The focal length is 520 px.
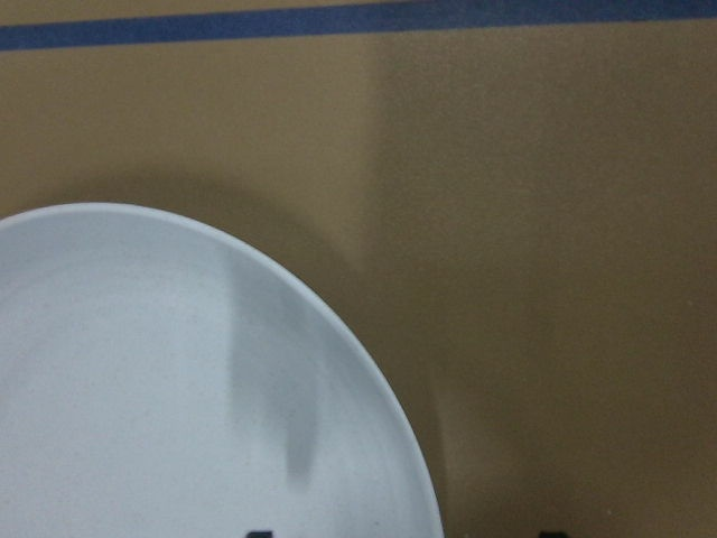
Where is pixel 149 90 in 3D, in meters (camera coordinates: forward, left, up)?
(0.193, 0.078, 0.066)

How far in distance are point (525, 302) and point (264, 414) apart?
96 millimetres

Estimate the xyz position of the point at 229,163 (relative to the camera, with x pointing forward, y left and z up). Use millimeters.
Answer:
(188, 47, 38)

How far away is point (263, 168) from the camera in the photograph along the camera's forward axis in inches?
7.29

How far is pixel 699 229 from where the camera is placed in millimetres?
161

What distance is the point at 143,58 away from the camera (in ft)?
0.63

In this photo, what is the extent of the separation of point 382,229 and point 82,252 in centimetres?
10.5

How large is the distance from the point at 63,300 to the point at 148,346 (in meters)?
0.04

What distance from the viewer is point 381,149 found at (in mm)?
178

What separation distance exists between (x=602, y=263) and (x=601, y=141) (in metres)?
0.04

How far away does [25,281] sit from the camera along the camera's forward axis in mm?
187

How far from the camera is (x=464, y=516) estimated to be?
0.17 m

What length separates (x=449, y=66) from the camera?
174 millimetres

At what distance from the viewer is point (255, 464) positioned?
0.18 meters

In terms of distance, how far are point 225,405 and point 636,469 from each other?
0.451 ft

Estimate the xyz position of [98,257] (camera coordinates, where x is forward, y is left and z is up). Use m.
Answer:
(0.181, 0.091, 0.004)

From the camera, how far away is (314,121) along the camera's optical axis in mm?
182

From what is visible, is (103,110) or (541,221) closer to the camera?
(541,221)

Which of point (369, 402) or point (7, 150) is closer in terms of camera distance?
point (369, 402)

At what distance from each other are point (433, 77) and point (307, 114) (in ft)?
0.15

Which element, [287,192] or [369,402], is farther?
[287,192]
